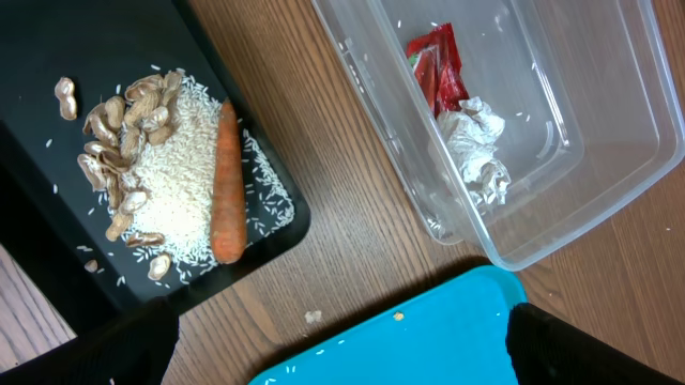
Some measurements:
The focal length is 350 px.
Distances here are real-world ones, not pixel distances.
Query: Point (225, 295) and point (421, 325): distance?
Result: 19.0 cm
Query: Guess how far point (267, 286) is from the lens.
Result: 30.9 cm
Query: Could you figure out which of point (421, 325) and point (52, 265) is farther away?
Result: point (421, 325)
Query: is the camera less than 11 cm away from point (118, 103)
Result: no
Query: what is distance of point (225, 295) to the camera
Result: 30.2 cm
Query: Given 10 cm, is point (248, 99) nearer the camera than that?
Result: no
